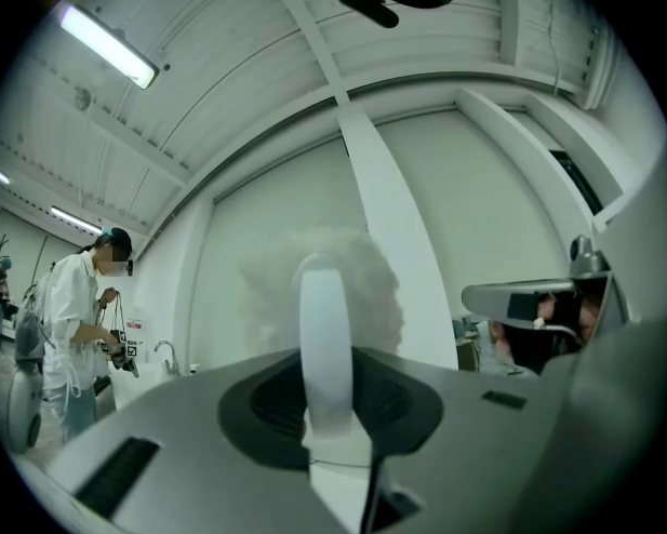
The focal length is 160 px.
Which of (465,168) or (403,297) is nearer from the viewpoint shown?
(403,297)

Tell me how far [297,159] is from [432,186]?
109.3 cm

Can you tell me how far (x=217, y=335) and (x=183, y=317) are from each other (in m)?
0.503

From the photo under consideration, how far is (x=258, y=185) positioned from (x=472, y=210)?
1.588m

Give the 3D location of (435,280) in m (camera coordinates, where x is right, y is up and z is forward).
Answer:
(0.326, -0.044, 0.477)

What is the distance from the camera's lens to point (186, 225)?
140.7cm

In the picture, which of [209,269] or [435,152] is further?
[209,269]

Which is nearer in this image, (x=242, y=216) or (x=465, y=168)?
(x=465, y=168)

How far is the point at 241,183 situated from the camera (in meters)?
1.430

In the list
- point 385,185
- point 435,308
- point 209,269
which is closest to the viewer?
point 435,308

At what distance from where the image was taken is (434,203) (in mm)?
700

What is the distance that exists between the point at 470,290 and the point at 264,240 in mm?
1122

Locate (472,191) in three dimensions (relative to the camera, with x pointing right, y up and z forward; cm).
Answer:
(70.0, 37.5, 63.3)

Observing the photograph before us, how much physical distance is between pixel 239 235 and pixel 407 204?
3.938 feet

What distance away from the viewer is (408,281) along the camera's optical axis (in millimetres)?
507

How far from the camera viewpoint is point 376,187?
654 mm

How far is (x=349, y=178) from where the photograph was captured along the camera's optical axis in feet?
3.131

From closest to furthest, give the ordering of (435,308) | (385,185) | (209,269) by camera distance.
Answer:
(435,308) → (385,185) → (209,269)

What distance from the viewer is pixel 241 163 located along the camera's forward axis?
4.154 feet

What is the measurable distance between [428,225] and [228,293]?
1286 mm

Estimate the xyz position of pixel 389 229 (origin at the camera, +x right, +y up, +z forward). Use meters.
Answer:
(0.208, 0.138, 0.580)

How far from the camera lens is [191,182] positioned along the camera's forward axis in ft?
4.542

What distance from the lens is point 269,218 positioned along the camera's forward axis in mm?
1106
